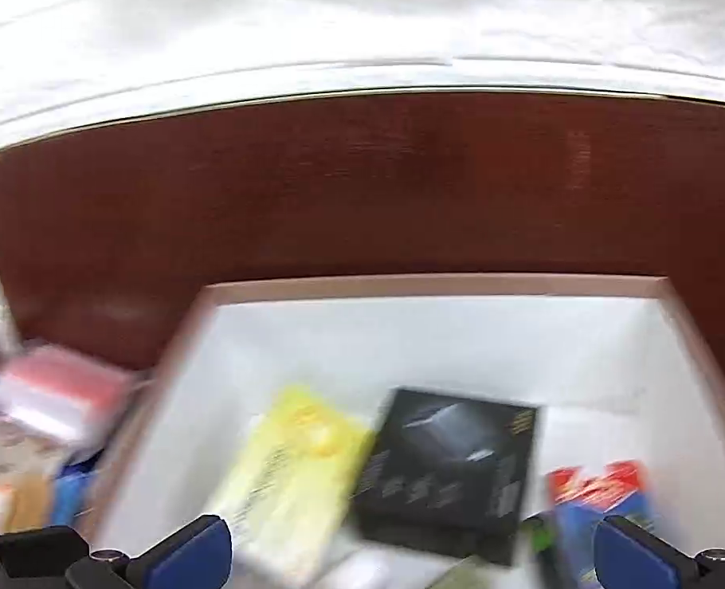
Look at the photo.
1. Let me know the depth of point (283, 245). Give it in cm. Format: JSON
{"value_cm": 39.5}
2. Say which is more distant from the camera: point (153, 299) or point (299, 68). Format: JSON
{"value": "point (153, 299)"}
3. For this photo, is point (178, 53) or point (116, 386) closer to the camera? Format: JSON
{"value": "point (178, 53)"}
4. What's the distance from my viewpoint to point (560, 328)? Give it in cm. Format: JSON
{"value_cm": 38.3}
